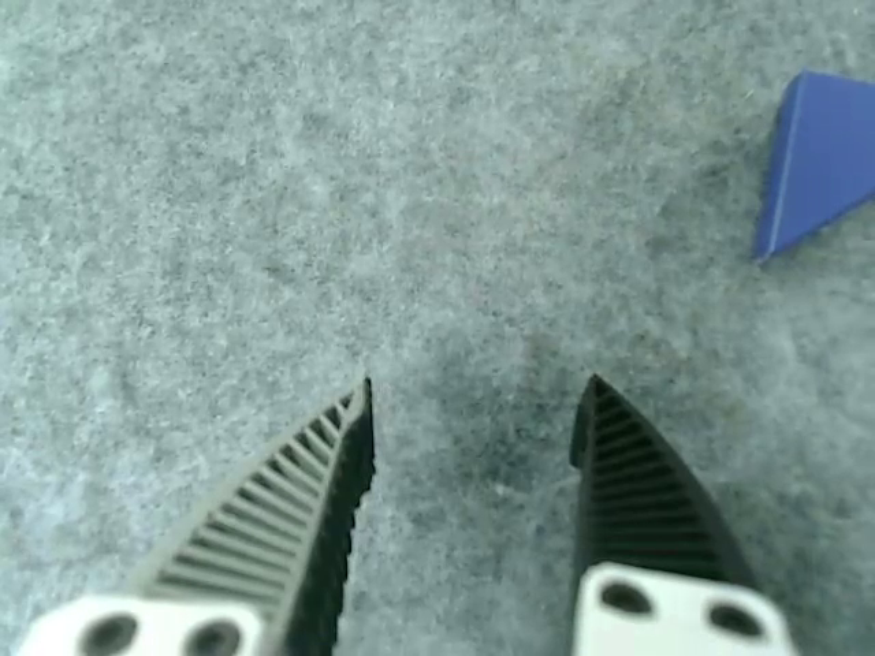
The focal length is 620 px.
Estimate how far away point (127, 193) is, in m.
0.175
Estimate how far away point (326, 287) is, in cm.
16.4
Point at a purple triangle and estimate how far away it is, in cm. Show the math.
Pixel: (820, 156)
Opposite edges: (811, 232), (837, 76)
Size in pixels = √((837 - 811)² + (232 - 76)²) = 158 px
Real size ≈ 4.0 cm
Depth = focal length × real size / size in pixels = 620 × 4.0 / 158 = 15.7 cm
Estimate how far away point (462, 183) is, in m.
0.163
